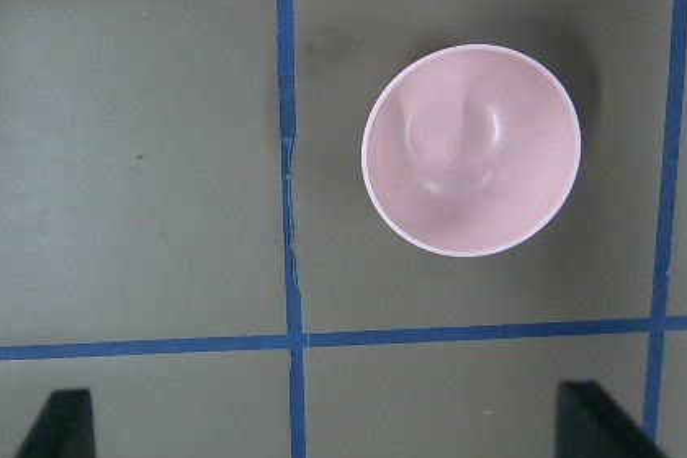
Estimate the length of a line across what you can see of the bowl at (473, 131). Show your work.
Actual size ≈ 11.8 cm
Edges: (471, 44), (471, 255)
Size in the image = 255 − 44 = 211 px
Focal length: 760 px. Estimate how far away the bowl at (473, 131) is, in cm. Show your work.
Depth = focal length × actual size / size in the image = 760 × 11.8 / 211 = 42.5 cm
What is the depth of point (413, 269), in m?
0.487
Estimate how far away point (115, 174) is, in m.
0.472
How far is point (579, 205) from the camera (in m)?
0.479
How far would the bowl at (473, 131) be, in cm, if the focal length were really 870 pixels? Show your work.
Depth = focal length × actual size / size in the image = 870 × 11.8 / 211 = 48.7 cm
